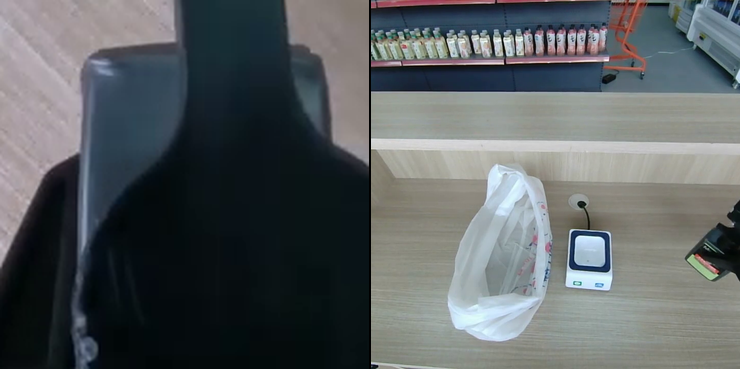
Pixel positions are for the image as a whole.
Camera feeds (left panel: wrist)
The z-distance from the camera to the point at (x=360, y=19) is 28.2 centimetres.
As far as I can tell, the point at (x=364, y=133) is 27.8 centimetres from the camera.
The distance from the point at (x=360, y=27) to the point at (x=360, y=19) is 0.3 centimetres.
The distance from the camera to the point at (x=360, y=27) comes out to 28.2 centimetres.
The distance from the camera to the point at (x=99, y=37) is 24.8 centimetres.
